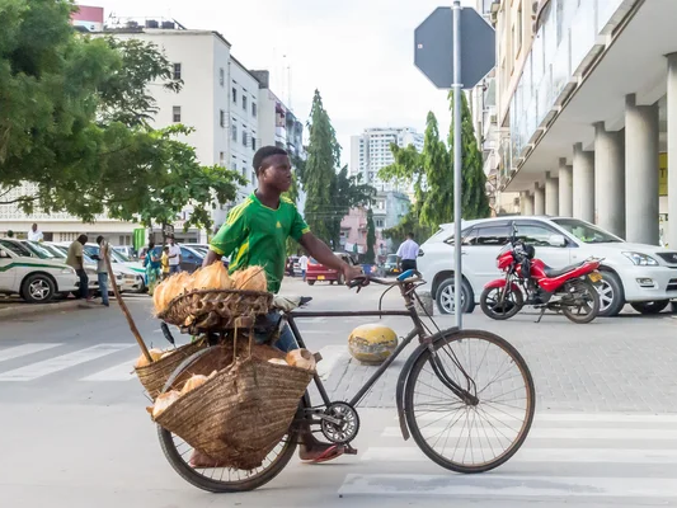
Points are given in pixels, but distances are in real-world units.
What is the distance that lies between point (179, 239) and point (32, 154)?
149ft

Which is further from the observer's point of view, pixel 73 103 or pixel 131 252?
pixel 131 252

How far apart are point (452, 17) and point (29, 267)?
690 inches

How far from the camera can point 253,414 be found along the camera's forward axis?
182 inches

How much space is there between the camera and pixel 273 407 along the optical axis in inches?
185

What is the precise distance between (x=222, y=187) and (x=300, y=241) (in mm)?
26966

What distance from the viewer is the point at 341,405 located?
5.10 m

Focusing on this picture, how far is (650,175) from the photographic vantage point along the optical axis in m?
20.6

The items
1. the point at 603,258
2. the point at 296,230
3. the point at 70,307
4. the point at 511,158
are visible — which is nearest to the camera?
the point at 296,230

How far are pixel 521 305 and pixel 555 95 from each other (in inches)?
328

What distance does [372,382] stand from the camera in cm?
532

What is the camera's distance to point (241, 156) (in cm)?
6980

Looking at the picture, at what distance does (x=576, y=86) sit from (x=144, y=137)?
9713 millimetres

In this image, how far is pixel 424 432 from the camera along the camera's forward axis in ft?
17.4

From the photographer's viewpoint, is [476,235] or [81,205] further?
[81,205]

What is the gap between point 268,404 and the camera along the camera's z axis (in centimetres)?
467

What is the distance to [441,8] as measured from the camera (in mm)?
7976

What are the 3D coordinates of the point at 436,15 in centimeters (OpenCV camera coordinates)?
(83, -201, 802)

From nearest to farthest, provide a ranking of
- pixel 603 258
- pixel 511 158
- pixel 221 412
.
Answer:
pixel 221 412 → pixel 603 258 → pixel 511 158

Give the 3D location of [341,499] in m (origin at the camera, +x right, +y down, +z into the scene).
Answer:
(0.01, 1.29, 4.97)

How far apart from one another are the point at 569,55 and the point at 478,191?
23.6 metres

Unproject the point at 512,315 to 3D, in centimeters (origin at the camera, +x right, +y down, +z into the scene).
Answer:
(291, 103, 1585)

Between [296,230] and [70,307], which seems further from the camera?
[70,307]
